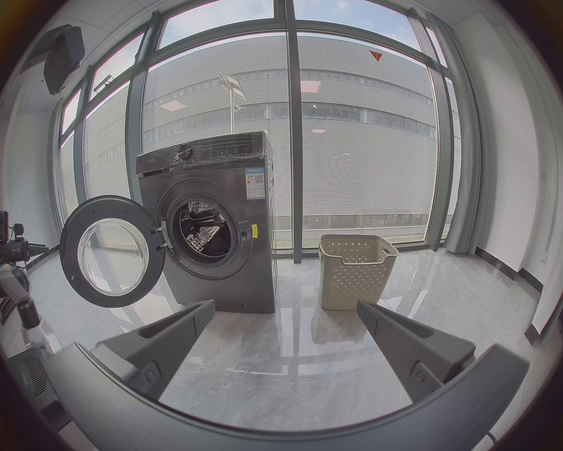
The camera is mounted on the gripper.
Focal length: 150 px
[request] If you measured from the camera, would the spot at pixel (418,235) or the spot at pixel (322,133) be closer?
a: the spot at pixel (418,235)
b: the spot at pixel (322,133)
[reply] b
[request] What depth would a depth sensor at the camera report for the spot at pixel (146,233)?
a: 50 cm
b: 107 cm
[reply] a
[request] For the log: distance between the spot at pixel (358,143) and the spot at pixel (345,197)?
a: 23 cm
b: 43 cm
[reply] b
